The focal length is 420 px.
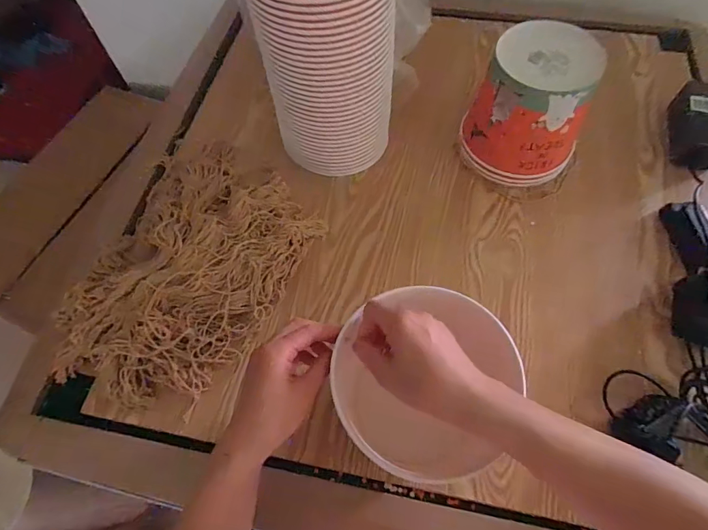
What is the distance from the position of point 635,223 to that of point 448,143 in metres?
0.28

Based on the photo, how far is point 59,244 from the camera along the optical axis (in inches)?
38.87

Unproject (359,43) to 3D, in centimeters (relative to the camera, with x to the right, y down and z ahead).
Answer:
(0.7, -26.6, 50.4)

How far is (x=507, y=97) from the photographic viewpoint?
0.52 metres

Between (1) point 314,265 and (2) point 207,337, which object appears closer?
(2) point 207,337

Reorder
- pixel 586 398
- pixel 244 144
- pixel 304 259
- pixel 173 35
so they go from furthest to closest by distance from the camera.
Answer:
pixel 173 35, pixel 244 144, pixel 304 259, pixel 586 398

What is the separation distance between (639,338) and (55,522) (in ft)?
2.84

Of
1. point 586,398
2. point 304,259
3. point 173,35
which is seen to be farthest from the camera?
point 173,35

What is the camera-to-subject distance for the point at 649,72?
2.304ft

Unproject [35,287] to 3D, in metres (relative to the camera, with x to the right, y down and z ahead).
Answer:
(-0.718, 0.052, 0.947)

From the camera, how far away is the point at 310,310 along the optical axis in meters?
0.53

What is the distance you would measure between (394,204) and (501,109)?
0.605 ft

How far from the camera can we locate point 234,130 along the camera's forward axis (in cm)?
66.9

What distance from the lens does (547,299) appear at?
0.53 meters

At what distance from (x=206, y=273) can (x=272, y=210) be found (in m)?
0.13

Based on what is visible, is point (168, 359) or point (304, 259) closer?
point (168, 359)

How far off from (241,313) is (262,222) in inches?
4.75

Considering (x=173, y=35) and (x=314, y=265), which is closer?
(x=314, y=265)

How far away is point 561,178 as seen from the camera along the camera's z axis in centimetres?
61.1

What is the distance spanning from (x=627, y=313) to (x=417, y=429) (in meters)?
0.30

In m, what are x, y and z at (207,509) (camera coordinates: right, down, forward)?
(-0.114, 0.190, 0.326)

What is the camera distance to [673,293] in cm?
52.4

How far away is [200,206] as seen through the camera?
1.821ft
